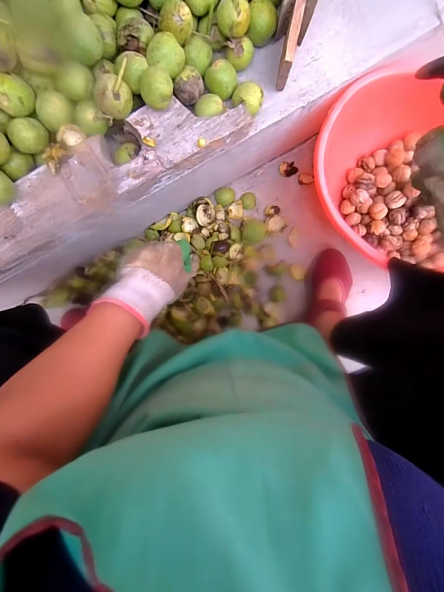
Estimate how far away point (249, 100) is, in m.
0.415
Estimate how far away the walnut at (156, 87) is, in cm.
37.7
